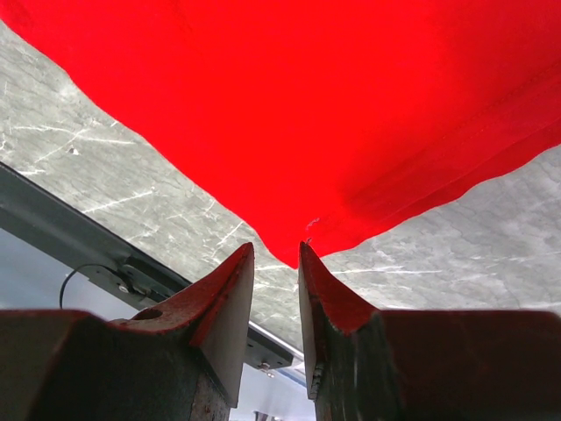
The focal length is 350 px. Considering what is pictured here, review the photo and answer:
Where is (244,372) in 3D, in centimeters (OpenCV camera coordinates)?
(-5.8, 21.8, 45.8)

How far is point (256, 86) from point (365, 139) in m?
0.05

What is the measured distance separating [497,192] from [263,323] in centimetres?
24.4

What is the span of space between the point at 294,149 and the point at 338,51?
53 mm

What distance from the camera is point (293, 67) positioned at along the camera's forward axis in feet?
0.46

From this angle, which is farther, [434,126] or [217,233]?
[217,233]

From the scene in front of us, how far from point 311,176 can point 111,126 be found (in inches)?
4.74

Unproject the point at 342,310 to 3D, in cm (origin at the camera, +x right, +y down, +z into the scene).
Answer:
(1.2, 2.3, 7.8)

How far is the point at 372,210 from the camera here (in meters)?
0.18

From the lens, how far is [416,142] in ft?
0.48

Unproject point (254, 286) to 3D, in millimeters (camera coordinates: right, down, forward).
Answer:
(-27, 64, 285)

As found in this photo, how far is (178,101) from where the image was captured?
0.17 meters

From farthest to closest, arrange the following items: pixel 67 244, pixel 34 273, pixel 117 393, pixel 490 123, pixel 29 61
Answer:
1. pixel 34 273
2. pixel 67 244
3. pixel 29 61
4. pixel 490 123
5. pixel 117 393

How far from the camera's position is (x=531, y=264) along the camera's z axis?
7.10 inches

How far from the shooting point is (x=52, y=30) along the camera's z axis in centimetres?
16.0

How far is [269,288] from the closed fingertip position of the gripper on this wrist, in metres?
0.14

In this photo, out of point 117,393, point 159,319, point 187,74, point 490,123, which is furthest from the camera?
point 187,74

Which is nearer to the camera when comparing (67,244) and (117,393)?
(117,393)

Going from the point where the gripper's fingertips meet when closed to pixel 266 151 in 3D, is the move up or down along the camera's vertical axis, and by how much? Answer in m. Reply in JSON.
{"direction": "up", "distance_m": 0.048}

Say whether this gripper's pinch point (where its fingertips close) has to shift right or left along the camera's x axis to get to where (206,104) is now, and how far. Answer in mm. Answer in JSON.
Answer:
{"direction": "left", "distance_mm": 34}

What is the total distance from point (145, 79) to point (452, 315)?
0.17m

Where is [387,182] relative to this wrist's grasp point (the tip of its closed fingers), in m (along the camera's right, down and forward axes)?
(0.054, -0.031, 0.018)

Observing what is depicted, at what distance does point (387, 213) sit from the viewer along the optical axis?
0.18 metres

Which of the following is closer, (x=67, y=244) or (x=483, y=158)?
(x=483, y=158)

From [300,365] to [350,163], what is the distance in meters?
0.28

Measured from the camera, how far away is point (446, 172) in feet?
0.50

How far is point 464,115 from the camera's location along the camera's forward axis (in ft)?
0.44
